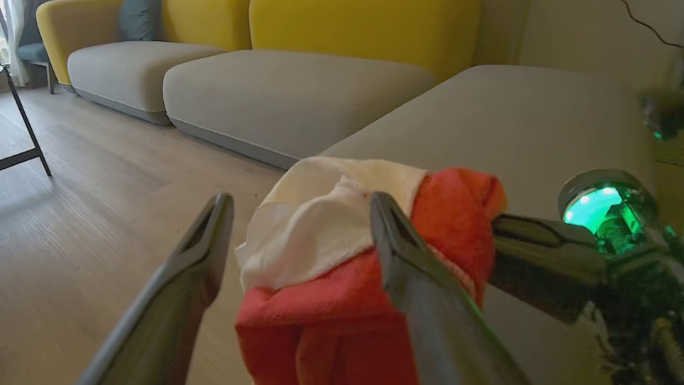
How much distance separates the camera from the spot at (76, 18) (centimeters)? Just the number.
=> 204.5
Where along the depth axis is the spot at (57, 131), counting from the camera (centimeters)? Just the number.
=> 170.0
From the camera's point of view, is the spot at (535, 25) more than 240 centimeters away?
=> No.
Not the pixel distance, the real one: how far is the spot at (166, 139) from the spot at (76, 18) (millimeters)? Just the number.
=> 1362
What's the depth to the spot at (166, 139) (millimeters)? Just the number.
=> 1600
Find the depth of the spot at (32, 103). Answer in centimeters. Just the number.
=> 210.6
